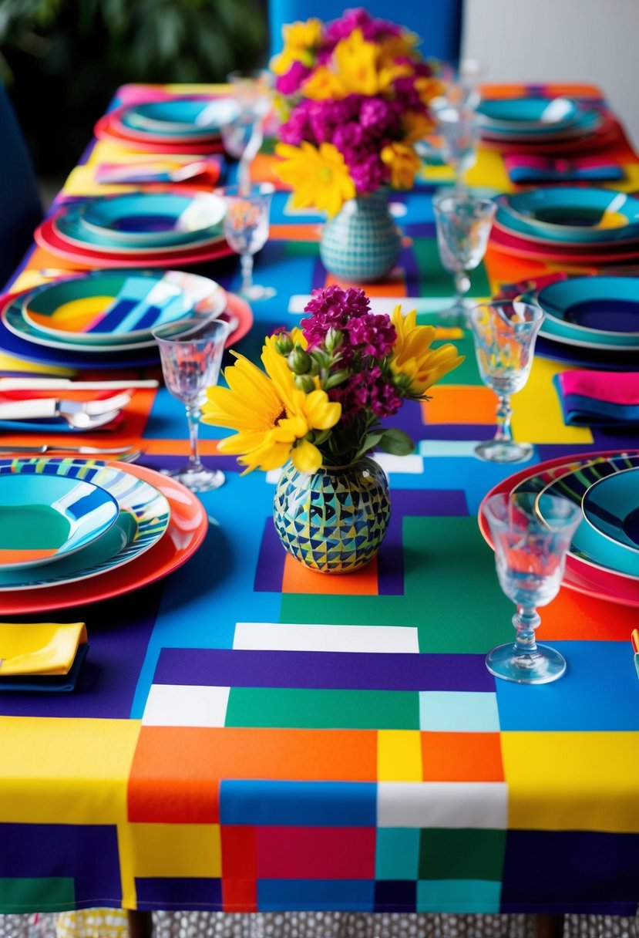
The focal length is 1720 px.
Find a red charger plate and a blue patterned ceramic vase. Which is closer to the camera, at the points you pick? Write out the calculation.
Red charger plate: pixel (124, 259), depth ≈ 250.3 cm
Blue patterned ceramic vase: pixel (333, 515), depth ≈ 175.5 cm
Compare the depths: 175.5 < 250.3
Answer: blue patterned ceramic vase
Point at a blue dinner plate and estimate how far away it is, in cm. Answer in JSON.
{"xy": [107, 306], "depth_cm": 233.0}
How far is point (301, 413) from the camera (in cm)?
167.7
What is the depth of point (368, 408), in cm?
170.4
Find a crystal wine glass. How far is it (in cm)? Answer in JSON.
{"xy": [529, 576], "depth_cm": 158.8}
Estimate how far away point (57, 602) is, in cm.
171.7
